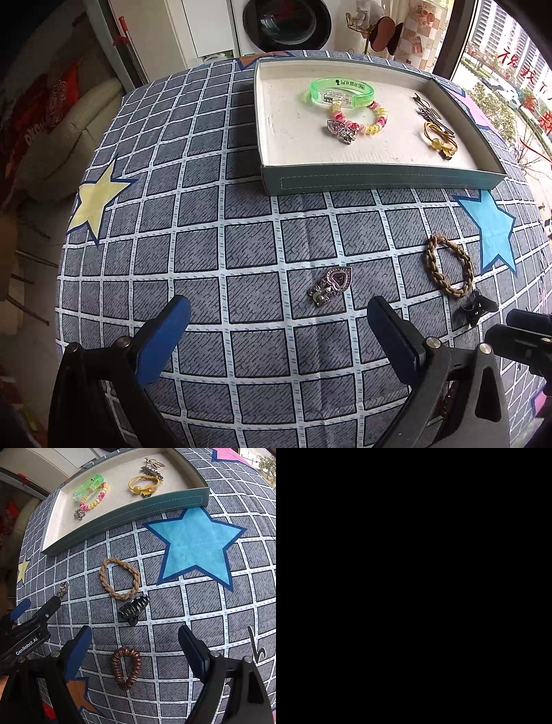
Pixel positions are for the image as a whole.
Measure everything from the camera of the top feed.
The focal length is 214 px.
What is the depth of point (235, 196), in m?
0.170
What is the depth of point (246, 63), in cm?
27.0
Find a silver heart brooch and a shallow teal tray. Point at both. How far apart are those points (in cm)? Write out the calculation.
Silver heart brooch: pixel (330, 286), depth ≈ 13.4 cm
Shallow teal tray: pixel (379, 179), depth ≈ 15.2 cm
Difference across the image ≈ 9.0 cm
Depth difference = 15.2 - 13.4 = 1.8 cm
Total distance = sqrt(difference across the image^2 + depth difference^2) = sqrt(9.0^2 + 1.8^2) = 9.2 cm
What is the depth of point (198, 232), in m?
0.159
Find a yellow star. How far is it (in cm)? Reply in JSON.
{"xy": [96, 199], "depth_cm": 18.4}
